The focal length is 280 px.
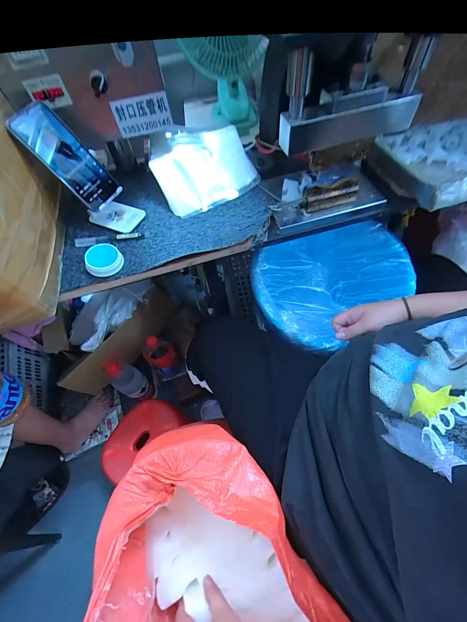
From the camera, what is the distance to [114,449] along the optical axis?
84.7 cm

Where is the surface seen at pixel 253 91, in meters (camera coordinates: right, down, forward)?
(0.061, -0.651, 0.834)

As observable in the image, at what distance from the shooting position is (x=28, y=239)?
0.447 metres

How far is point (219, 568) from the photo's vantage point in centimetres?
45.8

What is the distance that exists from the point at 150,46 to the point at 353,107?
351 mm

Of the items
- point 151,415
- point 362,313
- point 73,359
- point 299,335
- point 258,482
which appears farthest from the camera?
point 73,359

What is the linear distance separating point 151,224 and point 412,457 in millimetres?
552

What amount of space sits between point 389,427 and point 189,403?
89.4 centimetres

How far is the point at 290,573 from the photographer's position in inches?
12.69

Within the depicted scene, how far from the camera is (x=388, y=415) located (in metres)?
0.274

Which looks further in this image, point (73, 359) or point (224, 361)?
point (73, 359)

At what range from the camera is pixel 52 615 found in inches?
28.77

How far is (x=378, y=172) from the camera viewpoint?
0.608m

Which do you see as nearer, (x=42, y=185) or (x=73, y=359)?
(x=42, y=185)

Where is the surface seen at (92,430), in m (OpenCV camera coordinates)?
(-0.491, 0.418, 0.978)

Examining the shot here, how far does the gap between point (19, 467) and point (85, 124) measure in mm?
1047

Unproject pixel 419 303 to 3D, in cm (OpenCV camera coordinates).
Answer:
(30.6, -1.1, 45.7)

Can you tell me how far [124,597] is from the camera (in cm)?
37.9

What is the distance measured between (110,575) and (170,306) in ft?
2.585

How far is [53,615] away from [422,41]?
54.51 inches

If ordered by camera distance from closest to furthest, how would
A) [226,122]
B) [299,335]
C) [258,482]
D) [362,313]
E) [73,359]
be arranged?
[258,482], [362,313], [299,335], [226,122], [73,359]

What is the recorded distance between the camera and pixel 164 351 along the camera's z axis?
0.943m

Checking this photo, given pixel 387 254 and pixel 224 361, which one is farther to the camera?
pixel 387 254
